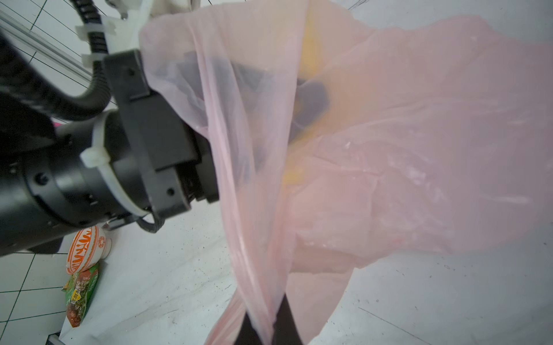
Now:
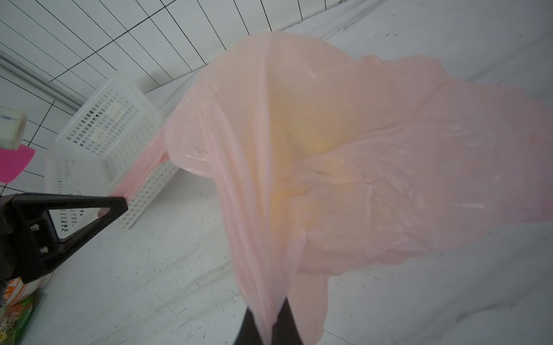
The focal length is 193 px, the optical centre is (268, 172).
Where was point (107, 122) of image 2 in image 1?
hidden
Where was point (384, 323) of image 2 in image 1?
[459, 318]
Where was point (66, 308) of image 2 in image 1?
[124, 277]
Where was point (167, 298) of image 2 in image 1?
[212, 274]
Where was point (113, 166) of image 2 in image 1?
hidden
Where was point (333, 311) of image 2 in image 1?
[392, 300]
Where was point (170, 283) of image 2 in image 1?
[213, 261]
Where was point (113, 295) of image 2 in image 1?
[162, 268]
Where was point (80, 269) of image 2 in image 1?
[133, 244]
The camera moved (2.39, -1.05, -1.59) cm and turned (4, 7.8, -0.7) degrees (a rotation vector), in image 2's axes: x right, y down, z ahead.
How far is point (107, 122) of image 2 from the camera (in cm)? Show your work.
Match in image 1: hidden, so can't triangulate
Estimated depth ≈ 53.0 cm
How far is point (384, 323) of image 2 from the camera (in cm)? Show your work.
Match in image 1: (459, 318)
Lens distortion: small, but non-square pixels can throw off triangulation
Estimated depth ≈ 19.5 cm
